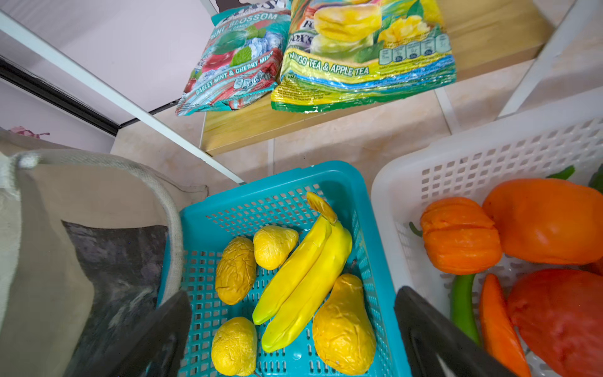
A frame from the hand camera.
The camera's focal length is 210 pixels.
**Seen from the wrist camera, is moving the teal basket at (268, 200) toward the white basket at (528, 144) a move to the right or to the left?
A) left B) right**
B

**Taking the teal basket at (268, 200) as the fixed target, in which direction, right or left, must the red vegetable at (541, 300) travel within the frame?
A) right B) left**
B

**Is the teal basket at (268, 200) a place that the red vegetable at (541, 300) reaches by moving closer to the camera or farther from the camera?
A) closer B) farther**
B

